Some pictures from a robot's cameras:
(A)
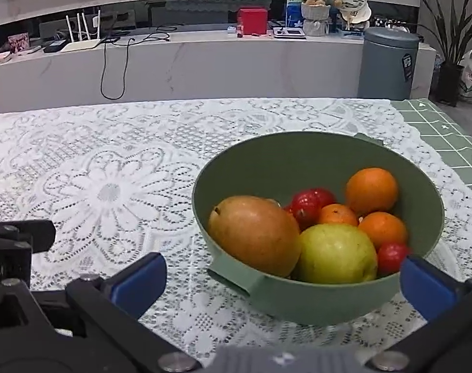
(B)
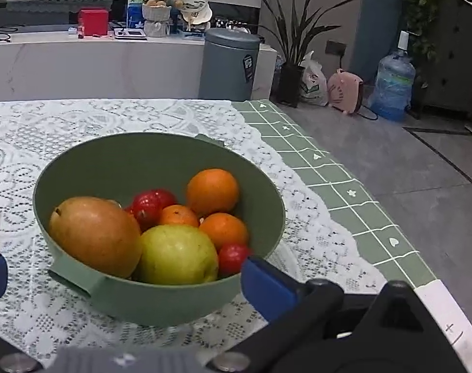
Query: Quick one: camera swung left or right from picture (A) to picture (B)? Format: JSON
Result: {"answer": "right"}
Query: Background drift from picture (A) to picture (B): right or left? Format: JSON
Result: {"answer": "left"}
